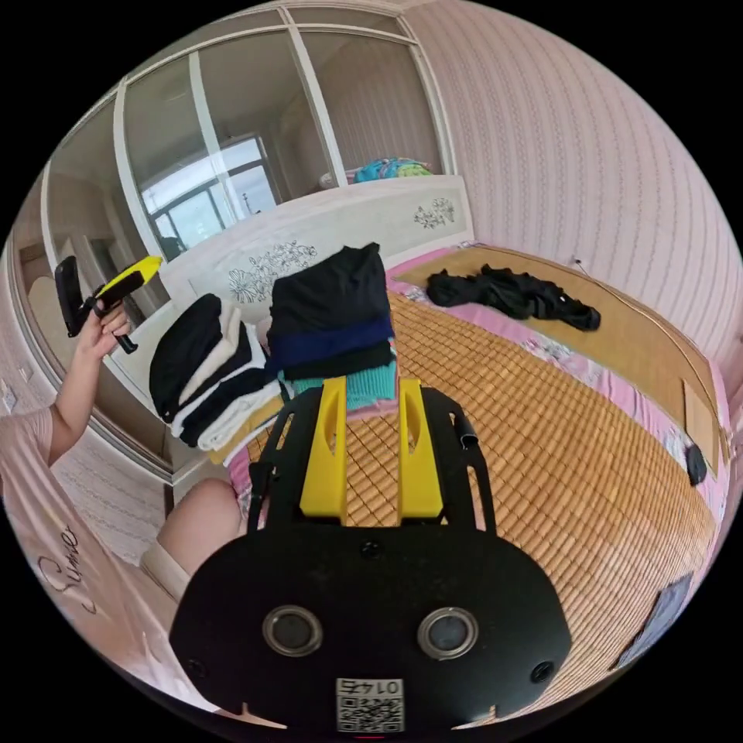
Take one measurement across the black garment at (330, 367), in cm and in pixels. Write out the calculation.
True size ≈ 23.1 cm
Edge pixels: (287, 380), (391, 351)
Apparent size = √((391 - 287)² + (380 - 351)²) = 108 px
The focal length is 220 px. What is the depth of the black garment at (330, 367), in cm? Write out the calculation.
Distance from the camera = focal length × true size / apparent size = 220 × 23.1 / 108 = 47.1 cm
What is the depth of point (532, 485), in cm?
32.0
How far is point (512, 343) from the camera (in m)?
0.569
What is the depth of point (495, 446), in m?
0.394
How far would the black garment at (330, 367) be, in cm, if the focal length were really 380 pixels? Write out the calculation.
Distance from the camera = focal length × true size / apparent size = 380 × 23.1 / 108 = 81.3 cm
